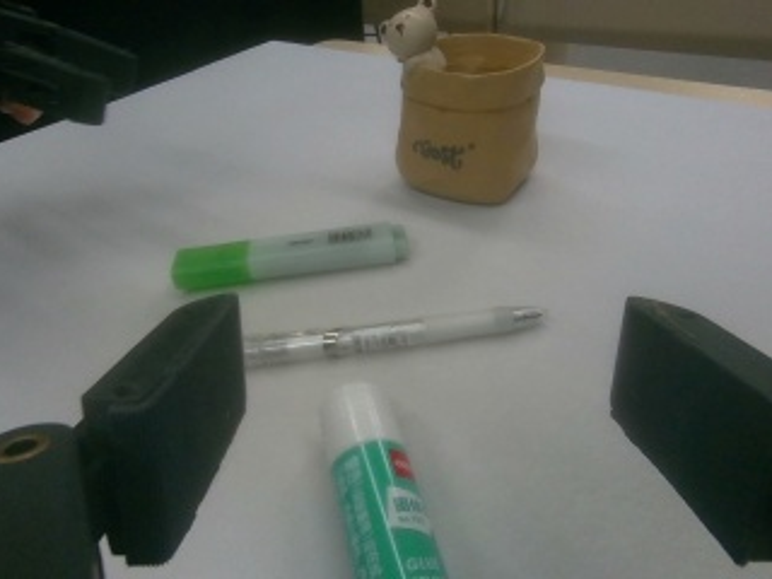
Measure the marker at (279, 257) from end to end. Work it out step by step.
Physical size ≈ 12.1 cm
Edge pixels: (171, 272), (405, 240)
Size in pixels = √((405 − 171)² + (272 − 240)²) = 236 px
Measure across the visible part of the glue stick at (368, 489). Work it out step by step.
Physical size ≈ 2.3 cm
Edge pixels: (339, 499), (412, 475)
Size in pixels = √((412 − 339)² + (499 − 475)²) = 77 px
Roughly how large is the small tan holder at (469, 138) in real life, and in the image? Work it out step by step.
Physical size ≈ 9.8 cm
Edge pixels: (462, 202), (477, 34)
Size in pixels = √((477 − 462)² + (202 − 34)²) = 169 px
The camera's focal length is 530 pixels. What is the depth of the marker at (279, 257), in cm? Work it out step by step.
Depth = focal length × physical size / size in pixels = 530 × 12.1 / 236 = 27.2 cm
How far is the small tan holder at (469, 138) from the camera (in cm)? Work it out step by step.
Depth = focal length × physical size / size in pixels = 530 × 9.8 / 169 = 30.7 cm
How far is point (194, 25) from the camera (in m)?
1.164
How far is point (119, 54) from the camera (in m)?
0.296
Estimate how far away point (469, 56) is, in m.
0.308
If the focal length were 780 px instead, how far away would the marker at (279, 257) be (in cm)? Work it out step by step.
Depth = focal length × physical size / size in pixels = 780 × 12.1 / 236 = 40.0 cm
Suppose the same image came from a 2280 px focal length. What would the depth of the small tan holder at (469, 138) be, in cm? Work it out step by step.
Depth = focal length × physical size / size in pixels = 2280 × 9.8 / 169 = 132.2 cm
